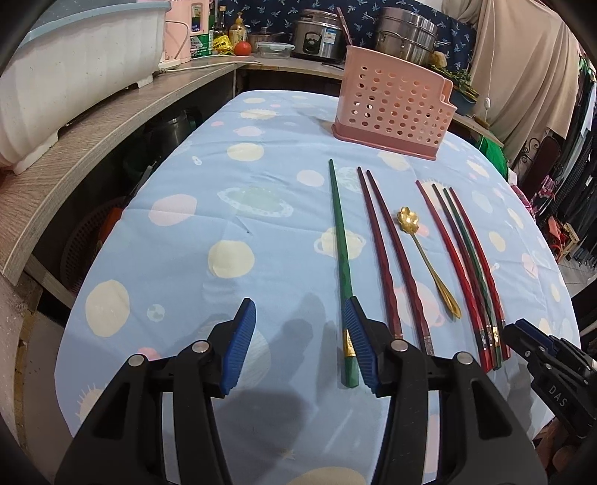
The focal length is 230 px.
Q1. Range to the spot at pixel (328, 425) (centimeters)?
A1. Approximately 10.1 centimetres.

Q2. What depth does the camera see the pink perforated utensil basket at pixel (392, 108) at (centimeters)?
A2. Approximately 26.8 centimetres.

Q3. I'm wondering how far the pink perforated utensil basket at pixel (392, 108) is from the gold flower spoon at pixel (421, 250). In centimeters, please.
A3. Approximately 21.1 centimetres.

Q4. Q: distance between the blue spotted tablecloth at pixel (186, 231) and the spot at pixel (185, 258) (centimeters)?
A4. Approximately 2.7 centimetres.

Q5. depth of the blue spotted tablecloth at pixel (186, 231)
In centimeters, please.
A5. Approximately 17.6 centimetres.

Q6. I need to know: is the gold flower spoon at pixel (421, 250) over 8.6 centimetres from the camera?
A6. Yes.

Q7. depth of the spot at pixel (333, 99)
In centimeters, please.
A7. Approximately 46.5 centimetres.

